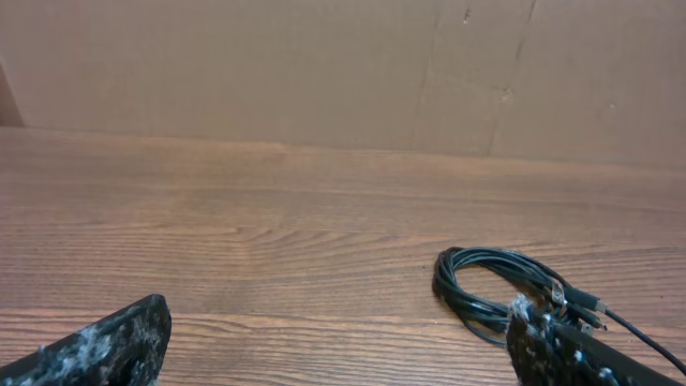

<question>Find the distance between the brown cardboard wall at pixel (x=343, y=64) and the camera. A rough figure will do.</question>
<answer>55cm</answer>
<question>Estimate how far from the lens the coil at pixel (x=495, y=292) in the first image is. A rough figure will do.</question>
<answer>34cm</answer>
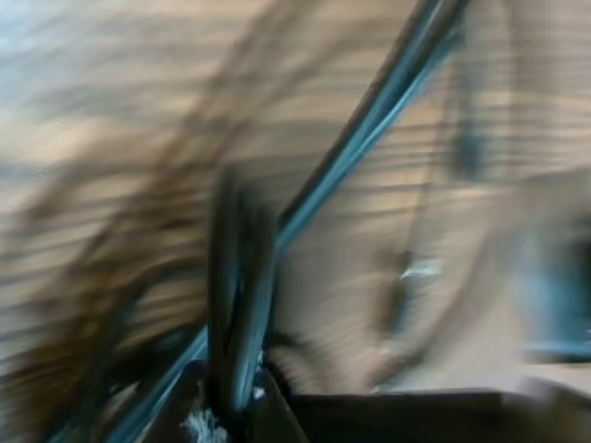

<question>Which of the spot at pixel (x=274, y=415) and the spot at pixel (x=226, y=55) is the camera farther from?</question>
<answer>the spot at pixel (x=226, y=55)</answer>
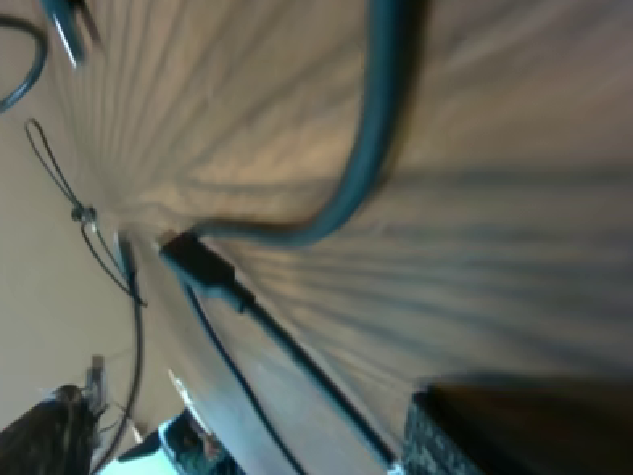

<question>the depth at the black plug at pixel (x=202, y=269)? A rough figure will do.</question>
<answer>15cm</answer>
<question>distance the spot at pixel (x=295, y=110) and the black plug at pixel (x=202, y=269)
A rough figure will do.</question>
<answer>8cm</answer>
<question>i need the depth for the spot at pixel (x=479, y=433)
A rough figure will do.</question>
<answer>8cm</answer>
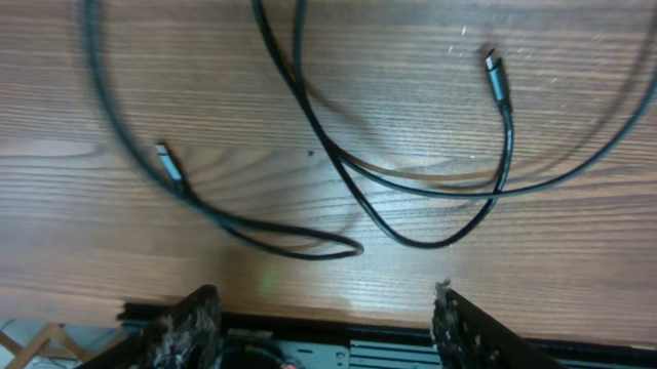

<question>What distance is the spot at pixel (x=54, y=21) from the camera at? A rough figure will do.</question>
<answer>19cm</answer>
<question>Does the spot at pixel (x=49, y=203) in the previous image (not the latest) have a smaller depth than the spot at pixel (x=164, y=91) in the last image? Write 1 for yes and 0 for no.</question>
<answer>0</answer>
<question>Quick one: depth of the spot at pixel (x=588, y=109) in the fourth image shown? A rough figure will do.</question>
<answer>19cm</answer>
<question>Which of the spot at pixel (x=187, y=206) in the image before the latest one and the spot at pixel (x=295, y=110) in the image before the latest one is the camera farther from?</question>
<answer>the spot at pixel (x=187, y=206) in the image before the latest one</answer>
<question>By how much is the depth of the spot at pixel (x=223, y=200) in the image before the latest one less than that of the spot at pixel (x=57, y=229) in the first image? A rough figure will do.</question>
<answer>24cm</answer>
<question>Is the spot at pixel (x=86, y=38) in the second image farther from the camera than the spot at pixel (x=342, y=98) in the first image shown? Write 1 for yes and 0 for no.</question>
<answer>0</answer>
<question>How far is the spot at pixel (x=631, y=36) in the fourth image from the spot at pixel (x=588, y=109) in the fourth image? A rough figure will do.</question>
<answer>4cm</answer>
